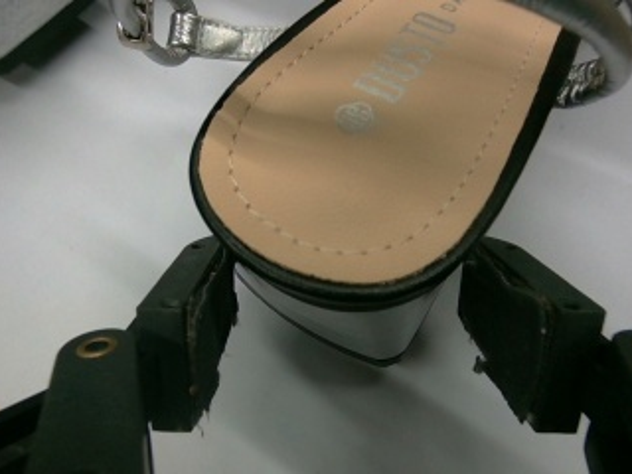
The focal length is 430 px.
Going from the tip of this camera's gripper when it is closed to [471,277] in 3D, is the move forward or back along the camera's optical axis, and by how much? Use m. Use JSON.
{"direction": "back", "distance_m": 0.023}

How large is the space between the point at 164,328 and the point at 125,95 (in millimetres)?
126

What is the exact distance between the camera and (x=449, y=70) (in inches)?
3.34

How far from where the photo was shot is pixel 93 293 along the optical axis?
0.13 m

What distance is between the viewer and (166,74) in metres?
0.16

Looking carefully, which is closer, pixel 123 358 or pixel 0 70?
pixel 123 358

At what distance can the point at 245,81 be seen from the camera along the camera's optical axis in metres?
0.09

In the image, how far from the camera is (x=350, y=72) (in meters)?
0.09

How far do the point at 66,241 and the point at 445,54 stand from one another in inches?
4.93

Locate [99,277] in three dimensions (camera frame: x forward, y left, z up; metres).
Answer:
(0.133, 0.067, -0.013)

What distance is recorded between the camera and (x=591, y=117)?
140 millimetres

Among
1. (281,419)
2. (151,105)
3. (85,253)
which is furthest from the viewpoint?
(151,105)

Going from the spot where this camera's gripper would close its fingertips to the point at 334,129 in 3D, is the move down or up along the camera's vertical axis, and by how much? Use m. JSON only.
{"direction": "up", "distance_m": 0.026}

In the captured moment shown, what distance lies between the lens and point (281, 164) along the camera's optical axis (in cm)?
7.7

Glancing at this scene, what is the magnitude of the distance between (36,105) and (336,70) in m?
0.13

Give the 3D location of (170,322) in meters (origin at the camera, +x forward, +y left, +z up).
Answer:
(0.064, 0.022, -0.013)

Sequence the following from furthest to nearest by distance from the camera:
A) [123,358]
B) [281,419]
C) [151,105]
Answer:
[151,105]
[281,419]
[123,358]

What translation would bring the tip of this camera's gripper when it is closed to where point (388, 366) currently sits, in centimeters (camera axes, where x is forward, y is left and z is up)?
(0.4, -1.2, -2.8)

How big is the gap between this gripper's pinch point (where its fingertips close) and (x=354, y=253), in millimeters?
44

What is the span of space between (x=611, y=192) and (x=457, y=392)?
7.7 cm

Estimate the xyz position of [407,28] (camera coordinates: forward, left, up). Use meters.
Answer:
(0.091, -0.019, 0.044)

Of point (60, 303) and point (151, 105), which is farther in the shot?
point (151, 105)

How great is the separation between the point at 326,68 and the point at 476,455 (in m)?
0.10

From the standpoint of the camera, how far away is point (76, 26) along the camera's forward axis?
17.5 cm

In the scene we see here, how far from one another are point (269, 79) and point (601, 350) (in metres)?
0.07

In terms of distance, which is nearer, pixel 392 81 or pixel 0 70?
pixel 392 81

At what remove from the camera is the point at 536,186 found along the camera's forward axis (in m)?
0.13
